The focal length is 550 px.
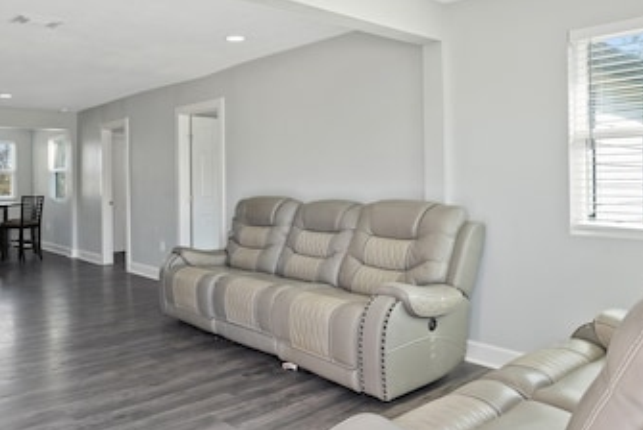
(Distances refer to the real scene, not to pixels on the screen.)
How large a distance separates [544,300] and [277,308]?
5.25ft

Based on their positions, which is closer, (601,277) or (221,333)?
(601,277)

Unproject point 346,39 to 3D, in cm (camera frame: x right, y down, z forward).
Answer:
(19, -140, 428)

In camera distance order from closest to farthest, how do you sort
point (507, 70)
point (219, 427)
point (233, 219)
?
1. point (219, 427)
2. point (507, 70)
3. point (233, 219)

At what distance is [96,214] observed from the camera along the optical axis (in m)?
7.79

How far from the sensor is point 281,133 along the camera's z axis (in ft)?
16.0

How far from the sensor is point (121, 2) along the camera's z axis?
3263 mm

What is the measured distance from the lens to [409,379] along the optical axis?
122 inches

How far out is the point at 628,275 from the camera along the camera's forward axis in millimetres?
3051

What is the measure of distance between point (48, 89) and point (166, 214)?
2.00 meters

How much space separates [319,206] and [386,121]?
2.68 feet

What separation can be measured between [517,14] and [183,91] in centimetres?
384

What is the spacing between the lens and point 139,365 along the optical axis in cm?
358

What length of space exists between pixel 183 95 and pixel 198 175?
0.94 metres

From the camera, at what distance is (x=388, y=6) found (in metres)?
3.24

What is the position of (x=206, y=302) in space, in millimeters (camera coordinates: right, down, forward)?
(-859, 632, 4038)

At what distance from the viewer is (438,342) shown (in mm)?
3258

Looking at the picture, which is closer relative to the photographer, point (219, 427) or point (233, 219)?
point (219, 427)

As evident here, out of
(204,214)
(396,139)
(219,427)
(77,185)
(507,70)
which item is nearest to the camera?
(219,427)

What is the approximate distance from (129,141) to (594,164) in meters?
5.53

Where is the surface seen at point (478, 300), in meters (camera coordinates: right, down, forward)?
(1.01, 0.54, 3.68)

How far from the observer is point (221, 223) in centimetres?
576

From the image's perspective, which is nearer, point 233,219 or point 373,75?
point 373,75
